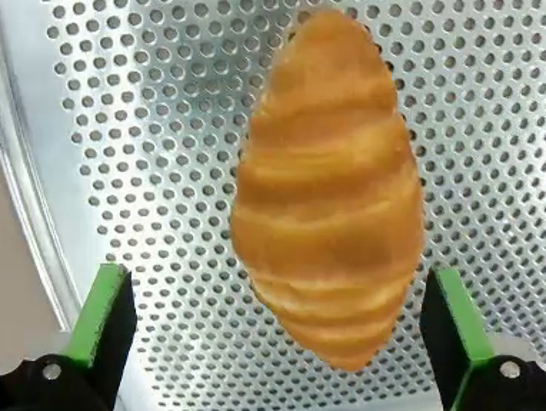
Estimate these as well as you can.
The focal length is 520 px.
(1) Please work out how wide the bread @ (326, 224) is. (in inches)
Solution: The bread @ (326, 224): about 2.5in.
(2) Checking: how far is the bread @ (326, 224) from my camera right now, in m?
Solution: 0.159m from the camera.
